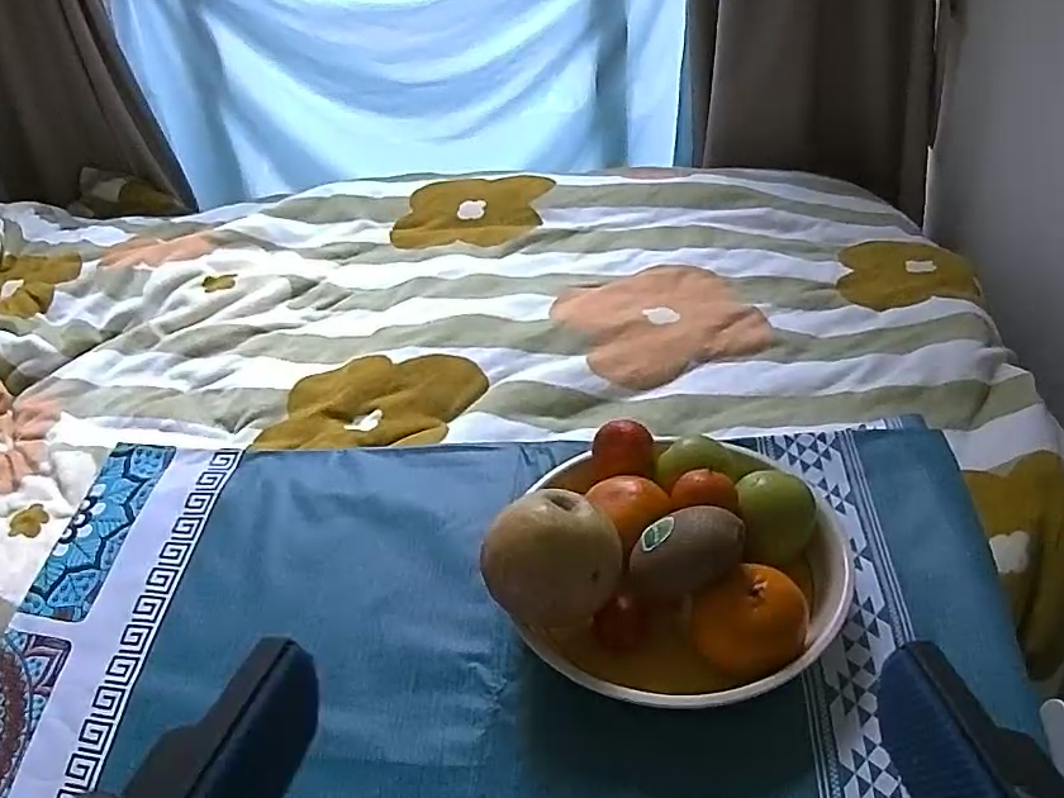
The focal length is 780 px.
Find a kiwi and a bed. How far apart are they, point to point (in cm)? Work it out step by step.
Kiwi: pixel (688, 550), depth ≈ 38.6 cm
Bed: pixel (464, 288), depth ≈ 111.4 cm
Difference in the image plane ≈ 36.4 cm
Depth difference = 111.4 - 38.6 = 72.8 cm
Straight-line distance = √(difference in the image plane² + depth difference²) = √(36.4² + 72.8²) = 81.4 cm
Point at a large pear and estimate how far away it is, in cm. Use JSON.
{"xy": [552, 556], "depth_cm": 37.3}
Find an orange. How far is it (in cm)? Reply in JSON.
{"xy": [751, 620], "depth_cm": 37.2}
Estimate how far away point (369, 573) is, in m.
0.470
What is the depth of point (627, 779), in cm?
35.9
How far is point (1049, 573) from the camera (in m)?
0.664
